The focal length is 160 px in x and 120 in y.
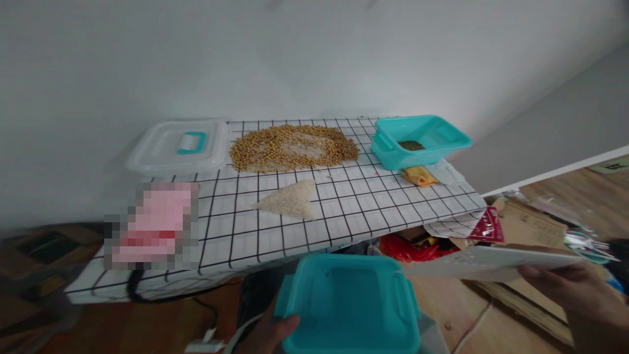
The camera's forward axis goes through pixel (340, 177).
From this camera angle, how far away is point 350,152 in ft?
1.30

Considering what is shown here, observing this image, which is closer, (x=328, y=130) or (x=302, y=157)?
(x=302, y=157)

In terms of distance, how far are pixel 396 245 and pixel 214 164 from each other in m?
0.98

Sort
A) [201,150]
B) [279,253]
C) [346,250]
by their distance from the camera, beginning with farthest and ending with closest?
1. [346,250]
2. [201,150]
3. [279,253]

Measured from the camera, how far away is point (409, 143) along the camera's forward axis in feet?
1.49

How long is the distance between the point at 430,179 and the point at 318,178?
25.3 centimetres

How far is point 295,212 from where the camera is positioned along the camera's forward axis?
285 millimetres

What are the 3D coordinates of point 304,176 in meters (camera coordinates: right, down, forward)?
(-0.079, -0.004, 0.341)

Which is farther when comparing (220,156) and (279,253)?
(220,156)

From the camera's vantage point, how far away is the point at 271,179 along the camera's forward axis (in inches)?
12.89

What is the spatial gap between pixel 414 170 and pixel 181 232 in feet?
1.59

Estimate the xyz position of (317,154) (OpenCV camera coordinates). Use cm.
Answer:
(-5.5, -7.4, 36.8)

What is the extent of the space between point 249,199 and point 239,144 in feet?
0.60

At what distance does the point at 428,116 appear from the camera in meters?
0.40

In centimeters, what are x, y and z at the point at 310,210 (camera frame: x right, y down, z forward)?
(-5.6, 8.2, 29.4)

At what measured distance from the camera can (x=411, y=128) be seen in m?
0.43

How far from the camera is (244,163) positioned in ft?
1.10

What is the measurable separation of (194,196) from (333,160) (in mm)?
277

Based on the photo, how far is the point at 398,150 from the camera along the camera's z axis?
308 millimetres

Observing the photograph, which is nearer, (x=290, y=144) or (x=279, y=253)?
(x=279, y=253)

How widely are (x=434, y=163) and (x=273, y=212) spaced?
0.41 metres

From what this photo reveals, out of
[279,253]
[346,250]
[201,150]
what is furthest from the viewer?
[346,250]

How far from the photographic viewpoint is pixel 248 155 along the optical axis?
34.1 cm
